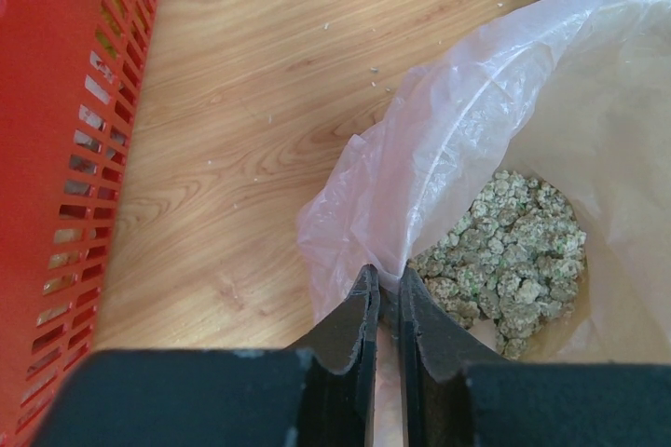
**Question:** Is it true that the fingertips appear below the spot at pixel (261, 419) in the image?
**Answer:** no

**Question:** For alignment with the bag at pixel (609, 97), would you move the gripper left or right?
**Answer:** right

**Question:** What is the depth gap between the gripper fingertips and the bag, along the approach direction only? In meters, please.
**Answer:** 0.123 m

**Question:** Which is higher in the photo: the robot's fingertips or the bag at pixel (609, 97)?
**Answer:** the bag at pixel (609, 97)

